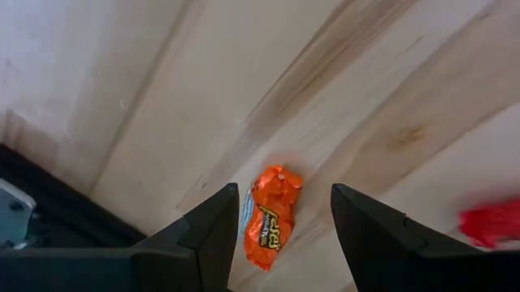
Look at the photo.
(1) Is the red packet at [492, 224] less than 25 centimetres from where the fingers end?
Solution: Yep.
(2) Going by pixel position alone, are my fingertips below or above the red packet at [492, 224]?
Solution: Above.
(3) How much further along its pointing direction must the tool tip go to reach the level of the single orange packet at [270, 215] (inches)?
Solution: 1.2
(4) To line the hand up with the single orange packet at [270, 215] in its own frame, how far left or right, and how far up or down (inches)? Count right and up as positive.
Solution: [-0.2, -1.2]
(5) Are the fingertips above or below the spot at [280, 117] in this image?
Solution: Below.
